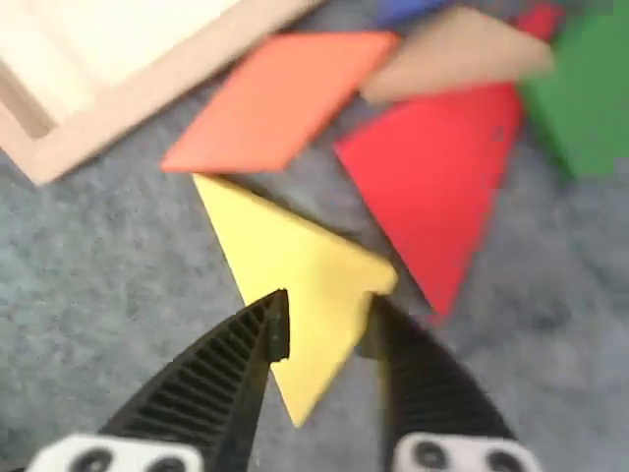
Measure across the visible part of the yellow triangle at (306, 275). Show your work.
Physical size ≈ 4.2 cm
Endpoints: (244, 301), (368, 250)
Size in pixels = √((368 - 244)² + (301 - 250)²) = 134 px
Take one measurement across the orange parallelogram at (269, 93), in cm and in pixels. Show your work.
Physical size ≈ 2.7 cm
Endpoints: (240, 66), (314, 135)
Size in pixels = √((314 - 240)² + (135 - 66)²) = 101 px
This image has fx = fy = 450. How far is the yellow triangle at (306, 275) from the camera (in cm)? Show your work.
Distance from the camera = focal length · physical size / size in pixels = 450 · 4.2 / 134 = 14.1 cm
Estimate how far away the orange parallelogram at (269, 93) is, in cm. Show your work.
Distance from the camera = focal length · physical size / size in pixels = 450 · 2.7 / 101 = 12.0 cm
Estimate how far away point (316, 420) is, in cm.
17.0
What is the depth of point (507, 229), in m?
0.15
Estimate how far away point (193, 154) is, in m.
0.13
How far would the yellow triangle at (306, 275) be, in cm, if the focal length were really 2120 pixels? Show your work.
Distance from the camera = focal length · physical size / size in pixels = 2120 · 4.2 / 134 = 66.4 cm
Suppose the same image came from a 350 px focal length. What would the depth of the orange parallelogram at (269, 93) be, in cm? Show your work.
Distance from the camera = focal length · physical size / size in pixels = 350 · 2.7 / 101 = 9.4 cm
